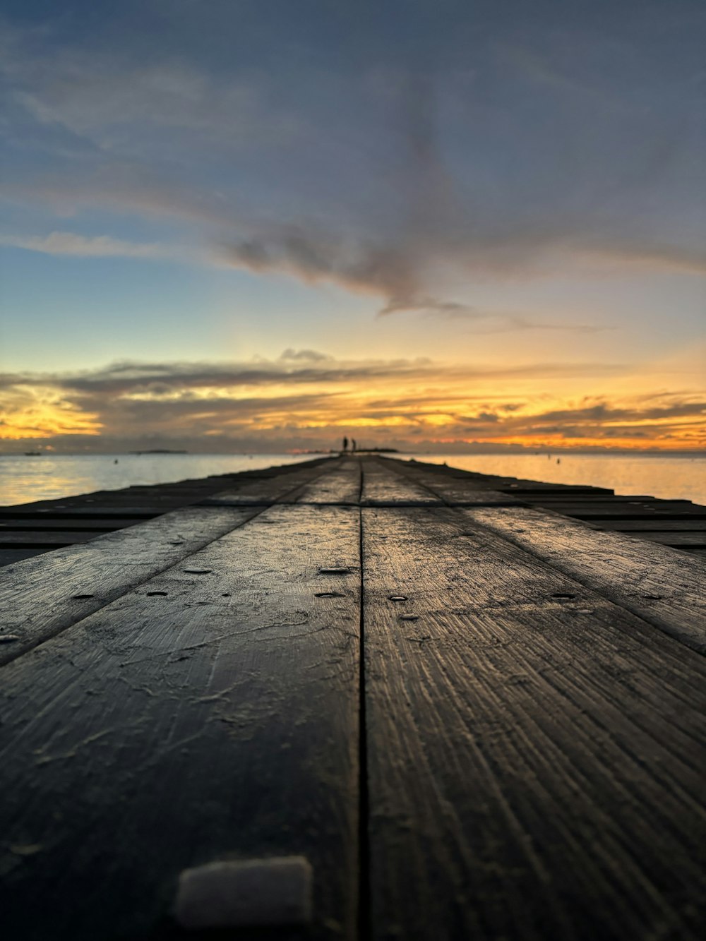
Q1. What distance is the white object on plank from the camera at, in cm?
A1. 14.8

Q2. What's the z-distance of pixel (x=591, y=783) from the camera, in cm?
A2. 17.0

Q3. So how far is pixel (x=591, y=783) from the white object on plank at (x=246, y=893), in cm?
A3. 8.9

